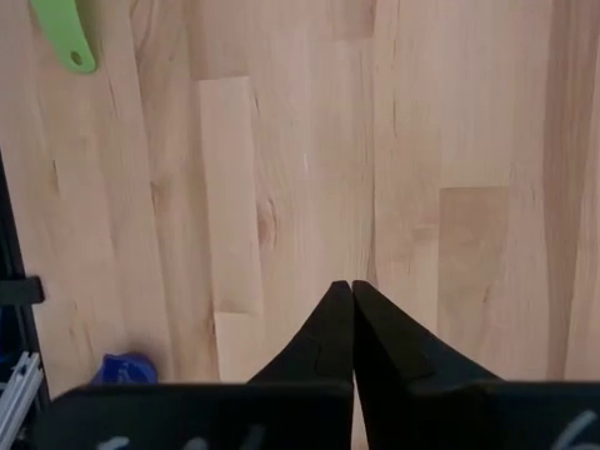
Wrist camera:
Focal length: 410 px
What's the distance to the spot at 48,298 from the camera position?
15.5 inches

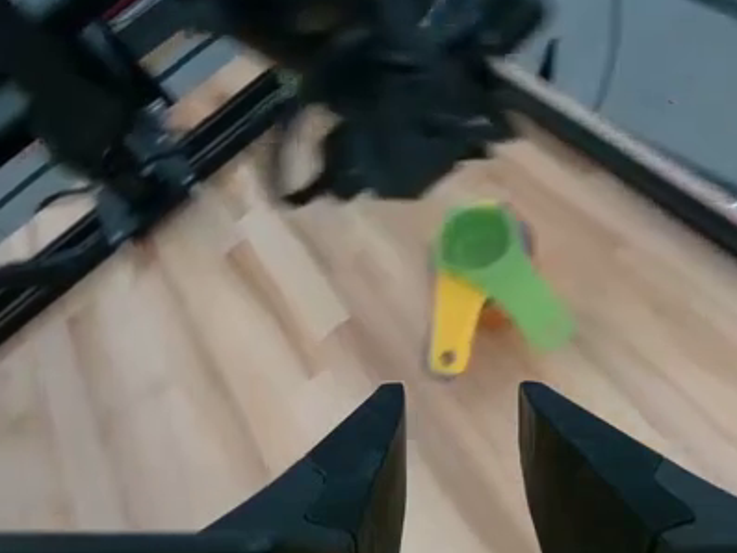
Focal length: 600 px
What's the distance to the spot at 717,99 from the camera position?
61.1 inches

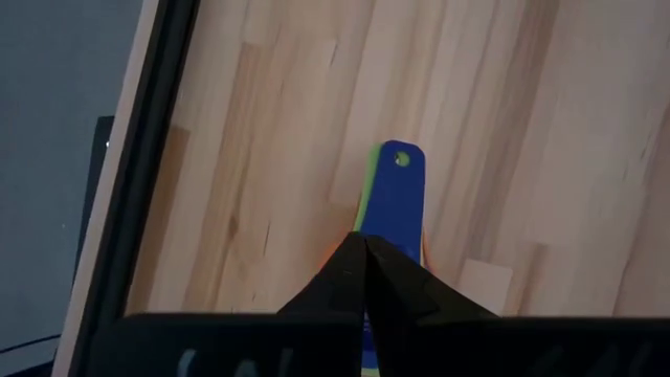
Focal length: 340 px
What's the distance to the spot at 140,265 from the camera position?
10.2 inches

